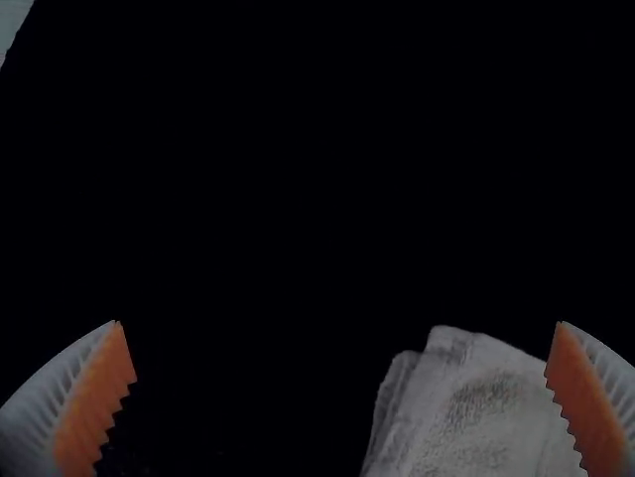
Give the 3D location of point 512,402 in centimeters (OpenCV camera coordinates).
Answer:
(7.8, 7.3, 23.9)

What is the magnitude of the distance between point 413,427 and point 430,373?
0.026 m

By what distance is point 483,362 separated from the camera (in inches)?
9.53

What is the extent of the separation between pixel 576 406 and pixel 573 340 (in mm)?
16

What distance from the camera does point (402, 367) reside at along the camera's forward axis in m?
0.252

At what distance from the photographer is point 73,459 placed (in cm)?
8.6

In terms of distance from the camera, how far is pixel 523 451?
0.767 ft

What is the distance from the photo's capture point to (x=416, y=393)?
233 mm

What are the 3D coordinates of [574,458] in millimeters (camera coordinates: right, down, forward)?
(120, 110, 244)

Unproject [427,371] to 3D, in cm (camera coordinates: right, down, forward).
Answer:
(3.6, 5.5, 23.7)

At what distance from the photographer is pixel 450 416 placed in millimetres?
229

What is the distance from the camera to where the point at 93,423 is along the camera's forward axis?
99 millimetres

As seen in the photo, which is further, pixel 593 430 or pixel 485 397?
pixel 485 397

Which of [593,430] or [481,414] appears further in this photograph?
[481,414]

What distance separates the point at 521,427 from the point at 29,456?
21.9 centimetres

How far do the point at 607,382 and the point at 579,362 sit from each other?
1.0 centimetres

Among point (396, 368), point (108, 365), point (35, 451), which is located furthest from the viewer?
point (396, 368)

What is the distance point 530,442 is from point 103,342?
205 mm

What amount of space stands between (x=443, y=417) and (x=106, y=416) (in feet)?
0.523

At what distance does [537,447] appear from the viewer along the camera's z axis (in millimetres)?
238

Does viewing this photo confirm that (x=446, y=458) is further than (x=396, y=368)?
No

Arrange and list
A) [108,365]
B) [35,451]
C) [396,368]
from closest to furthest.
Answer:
[35,451], [108,365], [396,368]

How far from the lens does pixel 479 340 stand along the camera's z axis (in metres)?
0.245
